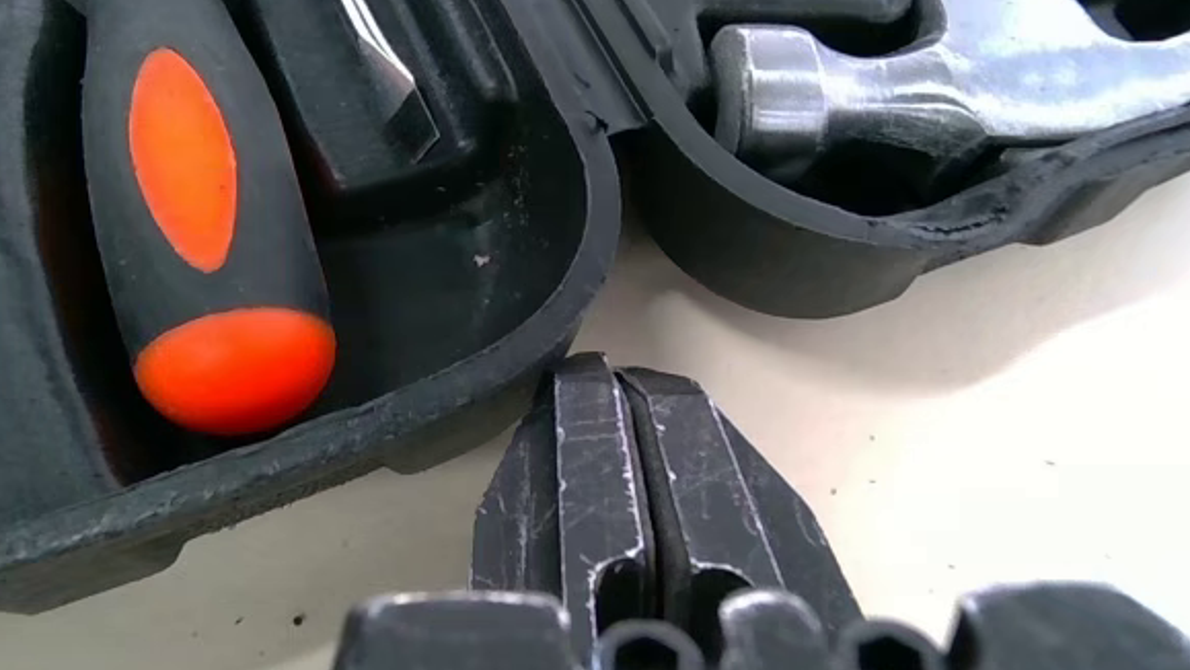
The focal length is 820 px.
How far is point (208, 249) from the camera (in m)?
0.090
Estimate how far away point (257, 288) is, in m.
0.090
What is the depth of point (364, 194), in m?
0.114
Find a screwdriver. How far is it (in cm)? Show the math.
Pixel: (202, 222)
Edges: (88, 170), (278, 119)
Size in the image = √((278 − 88)² + (170 − 119)²) = 197 px
Real size ≈ 2.4 cm
Distance = focal length × real size / size in the image = 820 × 2.4 / 197 = 10.0 cm
